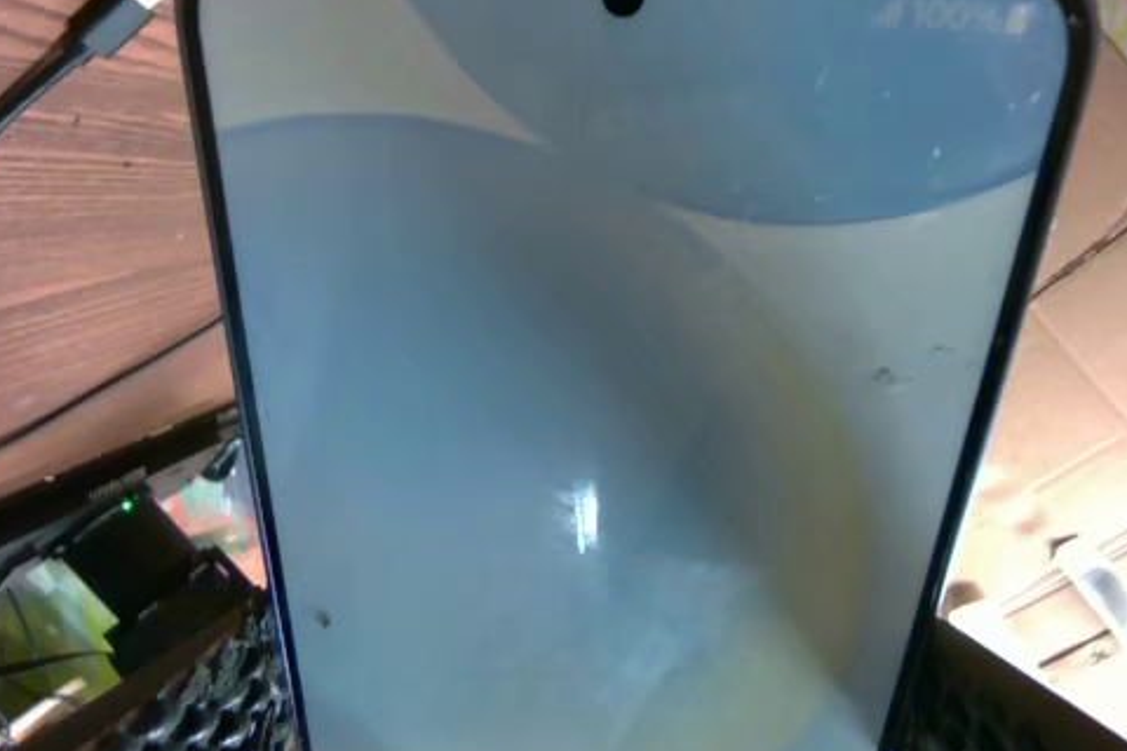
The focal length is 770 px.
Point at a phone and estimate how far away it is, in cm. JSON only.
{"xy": [632, 191], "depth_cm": 6.6}
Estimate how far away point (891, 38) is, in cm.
6.0
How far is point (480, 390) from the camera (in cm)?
7.5
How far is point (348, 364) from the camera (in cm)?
7.4
